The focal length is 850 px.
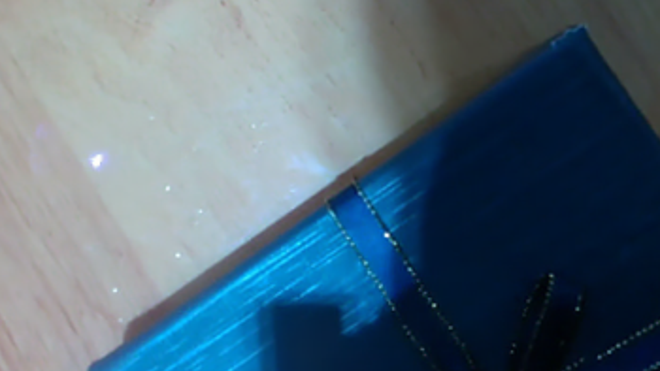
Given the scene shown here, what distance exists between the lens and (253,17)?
242mm

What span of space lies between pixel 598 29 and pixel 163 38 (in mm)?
122

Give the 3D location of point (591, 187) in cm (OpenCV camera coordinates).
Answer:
(6.4, 0.0, 20.5)

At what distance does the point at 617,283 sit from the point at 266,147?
0.102 metres

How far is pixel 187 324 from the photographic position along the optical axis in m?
0.212

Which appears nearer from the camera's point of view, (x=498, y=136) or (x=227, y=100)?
(x=498, y=136)

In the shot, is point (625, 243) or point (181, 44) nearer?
point (625, 243)

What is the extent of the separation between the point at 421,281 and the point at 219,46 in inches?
3.52

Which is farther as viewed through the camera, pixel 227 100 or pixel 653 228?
pixel 227 100

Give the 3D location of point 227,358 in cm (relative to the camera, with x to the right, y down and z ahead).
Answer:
(-2.6, 4.3, 21.2)

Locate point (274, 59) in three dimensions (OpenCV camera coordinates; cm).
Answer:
(-1.6, -3.5, 24.2)

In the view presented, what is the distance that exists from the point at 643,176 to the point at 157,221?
0.434 feet

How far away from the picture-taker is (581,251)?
8.10 inches

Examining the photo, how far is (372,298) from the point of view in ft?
0.688

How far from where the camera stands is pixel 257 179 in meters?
0.243

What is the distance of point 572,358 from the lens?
205mm

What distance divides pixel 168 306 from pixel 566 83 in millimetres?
126

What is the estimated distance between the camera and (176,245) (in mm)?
245

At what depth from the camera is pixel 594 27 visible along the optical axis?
0.237 metres

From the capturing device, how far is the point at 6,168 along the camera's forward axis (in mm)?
247

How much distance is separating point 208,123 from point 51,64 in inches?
1.83
